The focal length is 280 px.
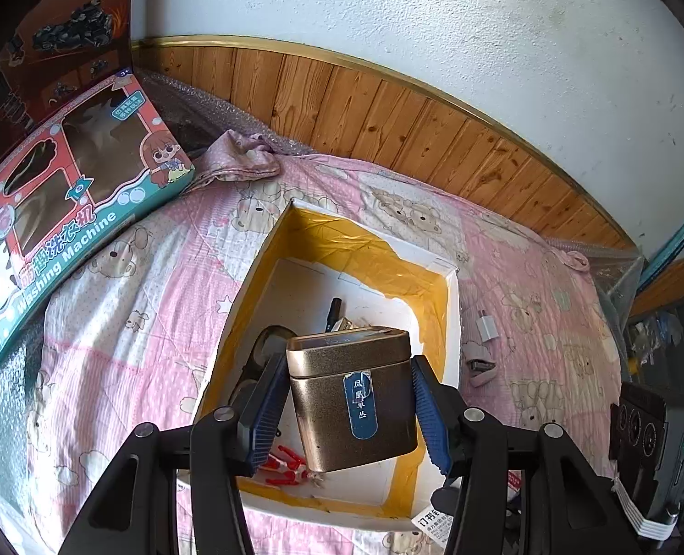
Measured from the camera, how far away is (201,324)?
1.002 feet

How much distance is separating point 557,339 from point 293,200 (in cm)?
60.4

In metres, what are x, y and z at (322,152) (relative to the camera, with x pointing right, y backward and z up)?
(-0.039, -0.533, 0.254)

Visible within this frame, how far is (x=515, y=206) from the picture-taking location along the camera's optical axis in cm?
58.5

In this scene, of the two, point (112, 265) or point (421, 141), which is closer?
point (112, 265)

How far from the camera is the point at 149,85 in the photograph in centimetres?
32.6

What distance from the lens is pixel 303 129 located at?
0.490m

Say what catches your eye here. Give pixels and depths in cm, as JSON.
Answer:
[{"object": "bronze tin", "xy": [353, 398], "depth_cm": 9.7}]

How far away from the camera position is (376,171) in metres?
0.543

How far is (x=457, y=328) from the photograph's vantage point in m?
0.275

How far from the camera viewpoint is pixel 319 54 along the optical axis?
36.3 cm

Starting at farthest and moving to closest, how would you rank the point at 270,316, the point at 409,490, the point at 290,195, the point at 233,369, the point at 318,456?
1. the point at 290,195
2. the point at 270,316
3. the point at 233,369
4. the point at 409,490
5. the point at 318,456

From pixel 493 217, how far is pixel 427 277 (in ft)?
1.269

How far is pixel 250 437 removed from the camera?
0.221 feet

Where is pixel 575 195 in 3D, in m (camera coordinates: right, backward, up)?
(0.585, -0.509, 0.212)

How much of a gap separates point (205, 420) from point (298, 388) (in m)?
0.037

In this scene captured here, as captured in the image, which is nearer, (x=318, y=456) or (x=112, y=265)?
(x=318, y=456)

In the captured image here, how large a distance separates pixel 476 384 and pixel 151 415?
435mm
